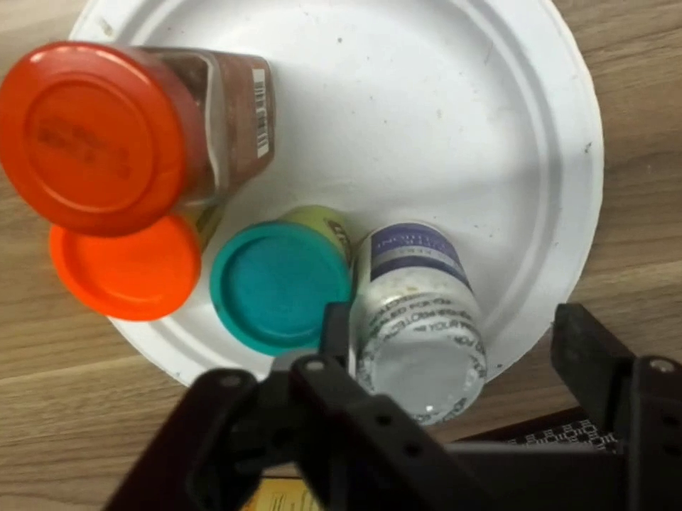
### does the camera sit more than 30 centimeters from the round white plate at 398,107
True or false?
false

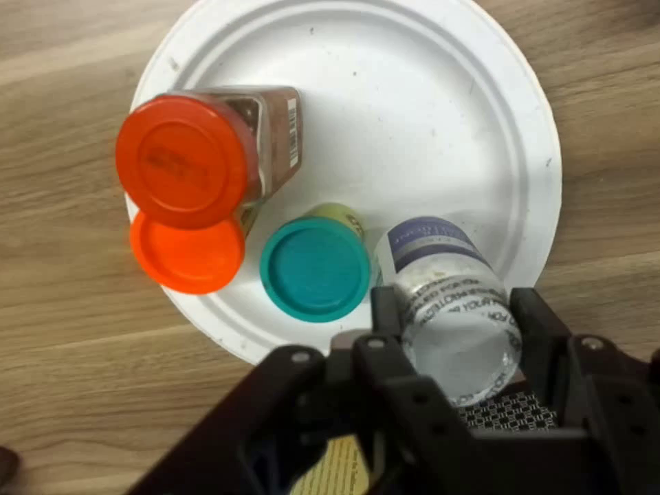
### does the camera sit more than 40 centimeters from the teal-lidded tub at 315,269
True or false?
false

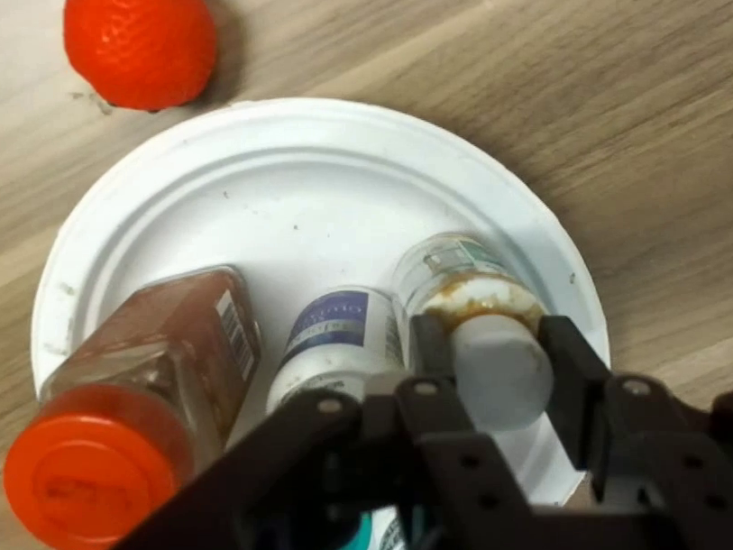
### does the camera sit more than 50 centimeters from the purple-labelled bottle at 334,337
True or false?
false

